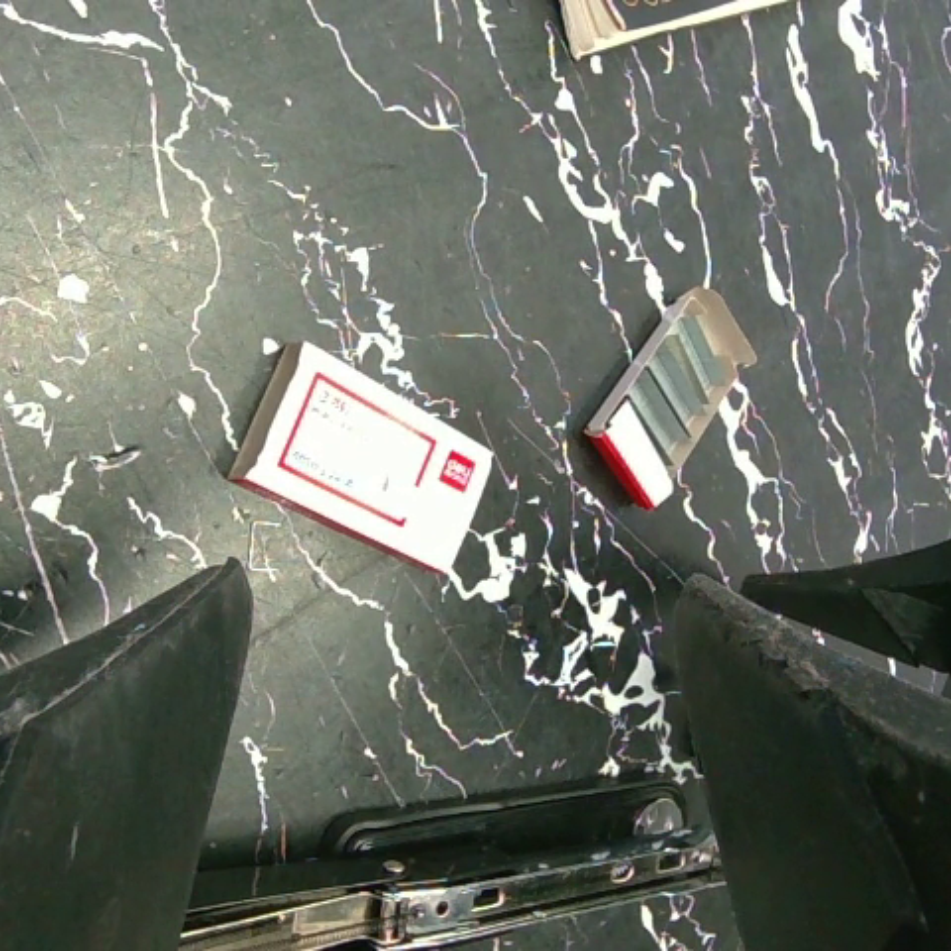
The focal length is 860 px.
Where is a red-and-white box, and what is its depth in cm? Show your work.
Pixel: (345, 454)
Edges: (335, 527), (397, 394)
Size in pixels = √((397 - 335)² + (527 - 394)²) = 147 px
Physical size ≈ 4.0 cm
Depth = focal length · physical size / size in pixels = 860 · 4.0 / 147 = 23.4 cm
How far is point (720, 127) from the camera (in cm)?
32.8
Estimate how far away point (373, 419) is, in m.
0.23
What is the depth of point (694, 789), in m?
0.34
